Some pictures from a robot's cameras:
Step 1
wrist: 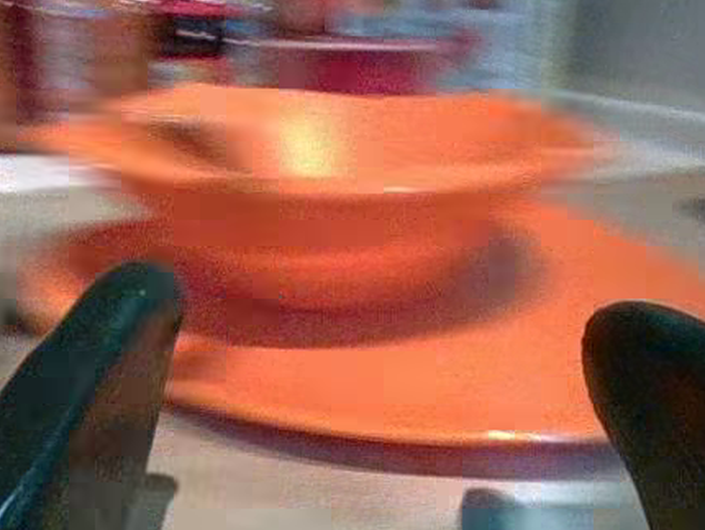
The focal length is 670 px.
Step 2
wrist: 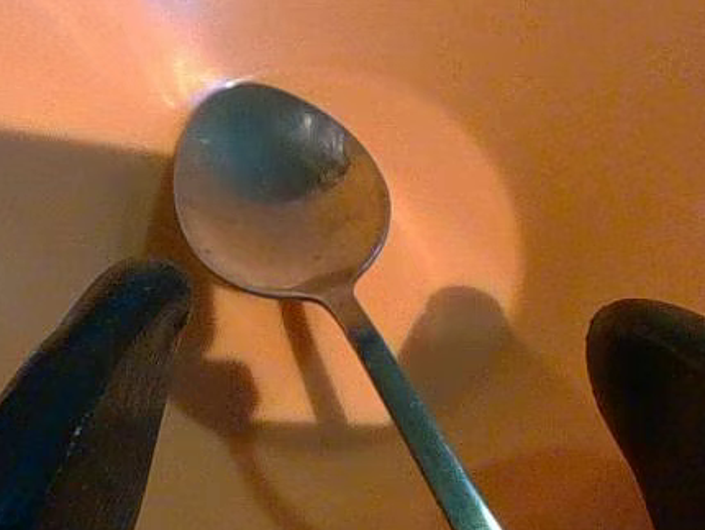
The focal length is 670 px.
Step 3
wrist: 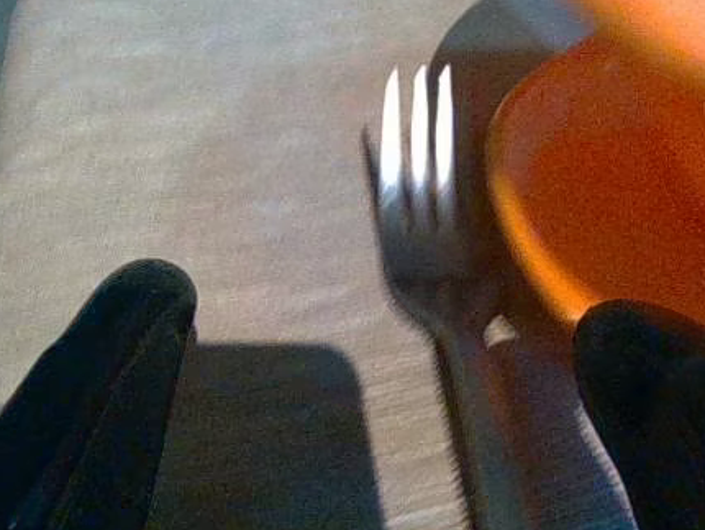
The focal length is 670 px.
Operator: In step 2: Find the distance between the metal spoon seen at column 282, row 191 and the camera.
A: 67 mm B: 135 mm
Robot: B
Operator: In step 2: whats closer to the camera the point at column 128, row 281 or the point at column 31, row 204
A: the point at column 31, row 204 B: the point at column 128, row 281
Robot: B
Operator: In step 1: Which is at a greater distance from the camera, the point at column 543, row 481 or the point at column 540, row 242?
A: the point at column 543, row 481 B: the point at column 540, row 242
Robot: B
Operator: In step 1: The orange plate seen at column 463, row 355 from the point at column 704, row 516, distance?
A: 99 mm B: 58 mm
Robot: A
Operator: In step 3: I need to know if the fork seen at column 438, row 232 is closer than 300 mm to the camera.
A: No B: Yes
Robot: B
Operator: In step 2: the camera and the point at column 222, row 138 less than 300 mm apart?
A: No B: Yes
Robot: B
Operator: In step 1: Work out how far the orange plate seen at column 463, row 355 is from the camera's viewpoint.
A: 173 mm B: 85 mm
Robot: A
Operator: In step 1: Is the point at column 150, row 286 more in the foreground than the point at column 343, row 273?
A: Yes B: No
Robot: A
